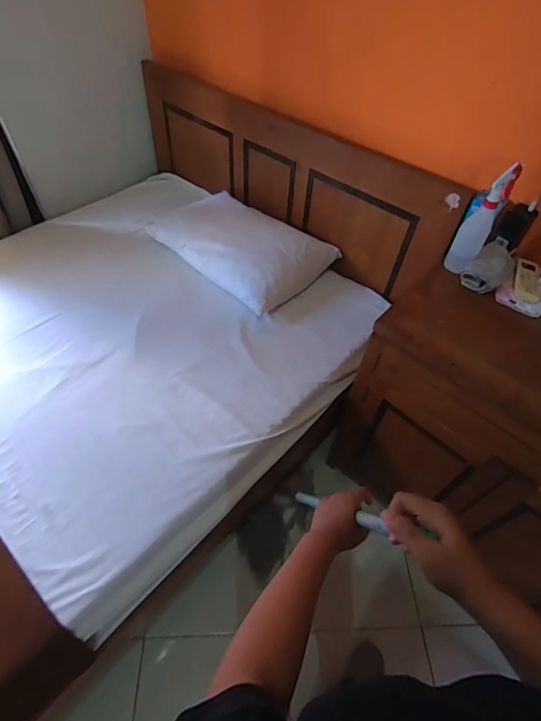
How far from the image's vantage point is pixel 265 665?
35.2 centimetres

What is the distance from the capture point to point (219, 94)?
1266 millimetres

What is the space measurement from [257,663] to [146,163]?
1781 mm

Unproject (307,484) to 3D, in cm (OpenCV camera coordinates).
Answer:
(13.1, 43.3, 134.6)

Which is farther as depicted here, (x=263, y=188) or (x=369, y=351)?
(x=263, y=188)

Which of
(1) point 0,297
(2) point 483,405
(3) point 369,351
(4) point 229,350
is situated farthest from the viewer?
(1) point 0,297

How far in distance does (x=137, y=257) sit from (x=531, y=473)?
4.251ft

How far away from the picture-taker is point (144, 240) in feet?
4.61

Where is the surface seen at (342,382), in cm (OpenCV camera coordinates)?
(20.2, 6.4, 109.0)

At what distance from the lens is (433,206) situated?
0.99 metres

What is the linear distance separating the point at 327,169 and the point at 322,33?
426 millimetres

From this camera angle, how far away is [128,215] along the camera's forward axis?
150.8 cm

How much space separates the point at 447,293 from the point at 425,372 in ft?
0.65

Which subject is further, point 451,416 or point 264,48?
point 264,48

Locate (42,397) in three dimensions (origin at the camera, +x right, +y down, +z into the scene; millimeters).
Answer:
(-556, 90, 944)

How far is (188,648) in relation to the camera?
42.44 inches

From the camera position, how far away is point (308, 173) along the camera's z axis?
119.4cm

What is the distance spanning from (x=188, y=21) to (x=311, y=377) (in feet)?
4.29

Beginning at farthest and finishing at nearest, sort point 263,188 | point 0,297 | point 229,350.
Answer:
1. point 263,188
2. point 0,297
3. point 229,350

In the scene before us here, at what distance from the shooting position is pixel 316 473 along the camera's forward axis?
1.35 metres

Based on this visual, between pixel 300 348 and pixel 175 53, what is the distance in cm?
121.1

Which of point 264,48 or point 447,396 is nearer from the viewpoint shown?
point 447,396

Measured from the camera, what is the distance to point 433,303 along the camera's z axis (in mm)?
857
